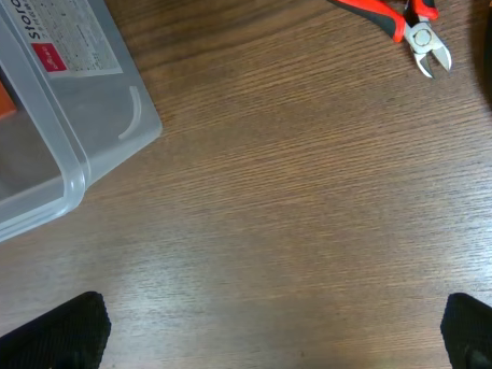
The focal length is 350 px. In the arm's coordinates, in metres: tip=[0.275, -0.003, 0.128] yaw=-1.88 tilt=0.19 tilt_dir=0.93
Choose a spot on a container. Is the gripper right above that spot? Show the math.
Container: at (19, 164)
Spot straight below the gripper: (315, 160)
Gap right in the image ≈ -0.229 m
Gap up in the image ≈ -0.016 m
Image right, in the arm's axes = (cos(yaw), sin(yaw)) = (cos(-1.88), sin(-1.88)) = (-0.304, -0.953)
Image up, in the arm's axes = (-sin(yaw), cos(yaw)) = (0.953, -0.304)
Move = gap right × image right + gap up × image up = -0.229 × (-0.304, -0.953) + (-0.016) × (0.953, -0.304) = (0.054, 0.223) m
Target = tip + move = (0.275, -0.003) + (0.054, 0.223) = (0.329, 0.220) m
Distance to move = √(0.054² + 0.223²) = 0.229 m
Lined up (within 0.02 m)? 0.229 ≥ 0.02, so no
